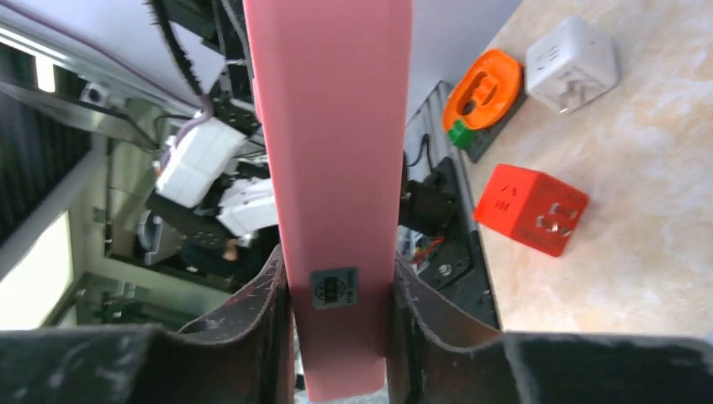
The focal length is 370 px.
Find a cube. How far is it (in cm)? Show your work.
Position in the image: (530, 206)
Edges: (486, 186), (574, 227)
Span in pixels = sqrt((574 - 486)^2 + (227 - 186)^2) = 97 px
Real span ≈ 8.0 cm
Distance from the camera = focal length * real span / span in pixels = 370 * 8.0 / 97 = 30.5 cm
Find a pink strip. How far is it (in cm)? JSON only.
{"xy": [330, 45], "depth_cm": 6.2}
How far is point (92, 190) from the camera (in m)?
3.07
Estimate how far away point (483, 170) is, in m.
0.46
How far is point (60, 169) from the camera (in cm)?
289.7
